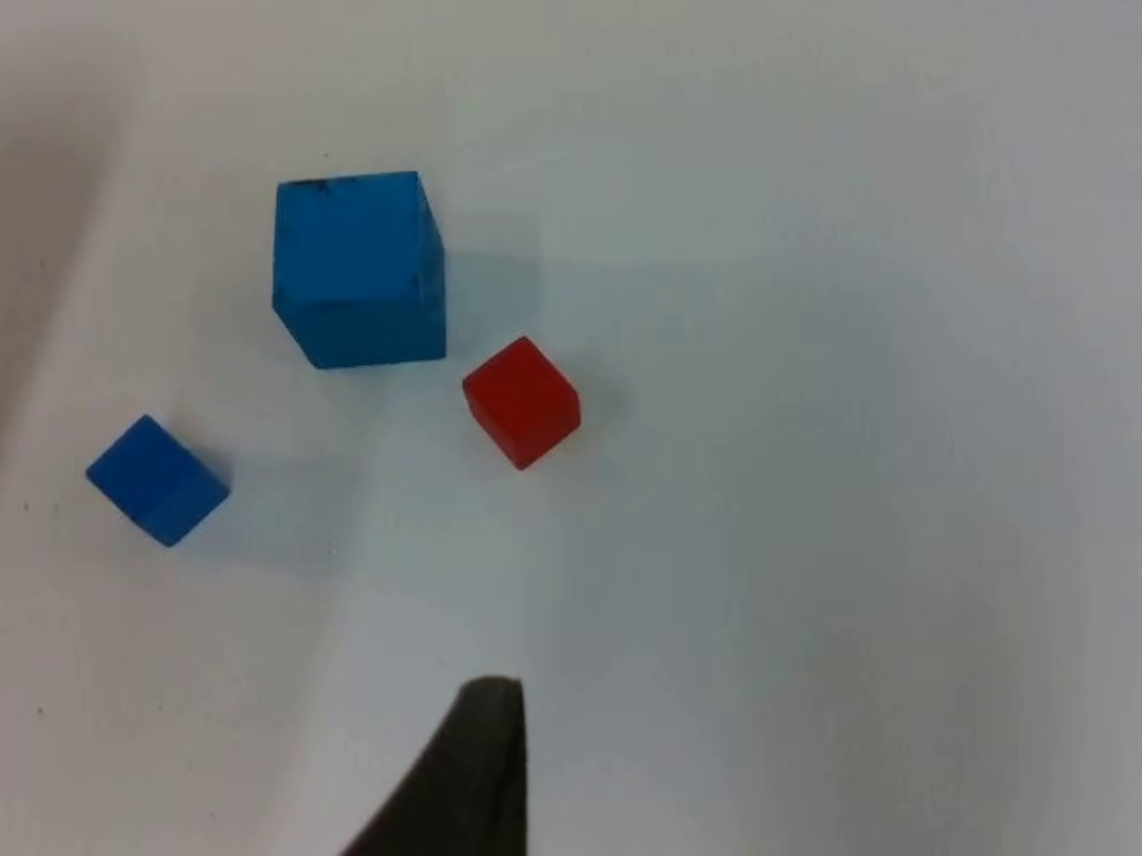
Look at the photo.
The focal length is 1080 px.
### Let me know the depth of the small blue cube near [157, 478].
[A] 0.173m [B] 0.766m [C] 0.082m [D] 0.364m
[D]

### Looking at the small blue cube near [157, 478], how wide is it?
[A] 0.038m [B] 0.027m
[A]

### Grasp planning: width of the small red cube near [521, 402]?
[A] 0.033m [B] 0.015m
[A]

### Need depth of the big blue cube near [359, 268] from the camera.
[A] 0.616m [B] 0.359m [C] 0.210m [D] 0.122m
[B]

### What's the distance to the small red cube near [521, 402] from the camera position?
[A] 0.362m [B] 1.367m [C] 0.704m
[A]

